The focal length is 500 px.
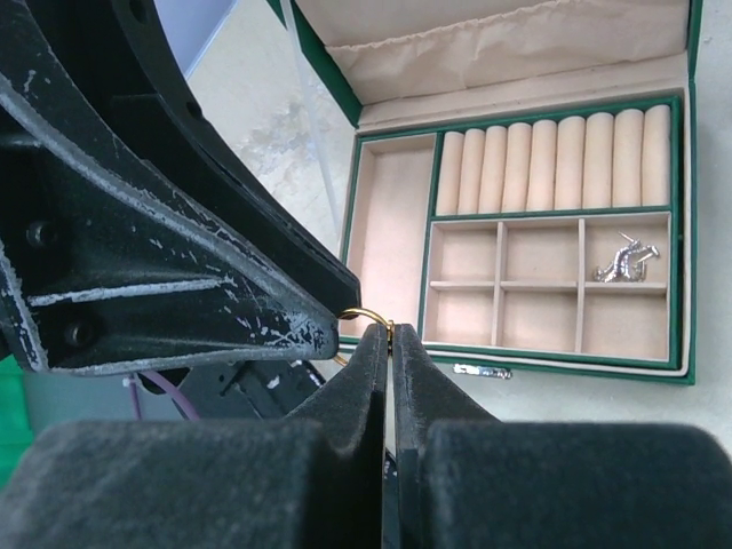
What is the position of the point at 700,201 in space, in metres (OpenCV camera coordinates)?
(0.215, -0.047, 0.305)

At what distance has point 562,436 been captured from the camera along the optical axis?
0.03 m

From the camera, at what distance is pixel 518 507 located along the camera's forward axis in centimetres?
3.0

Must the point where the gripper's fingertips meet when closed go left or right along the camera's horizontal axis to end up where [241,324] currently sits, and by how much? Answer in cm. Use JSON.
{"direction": "left", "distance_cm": 4.2}

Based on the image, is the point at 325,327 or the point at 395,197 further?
the point at 395,197

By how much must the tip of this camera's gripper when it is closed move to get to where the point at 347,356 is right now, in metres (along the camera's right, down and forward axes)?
(-0.020, 0.040, 0.202)

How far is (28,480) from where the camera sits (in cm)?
3.3

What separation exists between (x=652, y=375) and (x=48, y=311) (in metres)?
0.26

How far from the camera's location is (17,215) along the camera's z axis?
0.416 feet

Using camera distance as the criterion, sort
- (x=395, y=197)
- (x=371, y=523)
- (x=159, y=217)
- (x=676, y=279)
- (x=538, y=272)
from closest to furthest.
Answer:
(x=371, y=523), (x=159, y=217), (x=676, y=279), (x=538, y=272), (x=395, y=197)

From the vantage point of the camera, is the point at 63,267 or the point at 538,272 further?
the point at 538,272

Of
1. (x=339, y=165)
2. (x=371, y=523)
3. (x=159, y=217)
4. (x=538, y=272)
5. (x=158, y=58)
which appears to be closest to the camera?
(x=371, y=523)

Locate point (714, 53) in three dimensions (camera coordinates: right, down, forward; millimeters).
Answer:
(235, -150, 320)

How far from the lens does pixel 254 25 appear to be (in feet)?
1.87

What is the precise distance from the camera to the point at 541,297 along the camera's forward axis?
30.1cm

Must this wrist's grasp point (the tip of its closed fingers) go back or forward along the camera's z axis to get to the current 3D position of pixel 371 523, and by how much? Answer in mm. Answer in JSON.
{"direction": "back", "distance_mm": 89}

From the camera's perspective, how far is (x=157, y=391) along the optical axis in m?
0.51

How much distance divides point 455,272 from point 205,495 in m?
0.31

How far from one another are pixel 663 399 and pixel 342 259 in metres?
0.23

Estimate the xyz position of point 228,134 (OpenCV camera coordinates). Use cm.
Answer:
(-14.9, -15.2, 55.2)

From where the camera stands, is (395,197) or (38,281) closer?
(38,281)

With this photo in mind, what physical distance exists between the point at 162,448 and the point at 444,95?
0.35m

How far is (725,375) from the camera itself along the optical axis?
27.9 cm

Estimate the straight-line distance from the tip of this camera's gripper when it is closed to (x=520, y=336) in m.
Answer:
0.18

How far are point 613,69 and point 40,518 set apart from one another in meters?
0.34

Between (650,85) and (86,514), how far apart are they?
331mm

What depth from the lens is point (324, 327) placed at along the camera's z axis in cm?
13.6
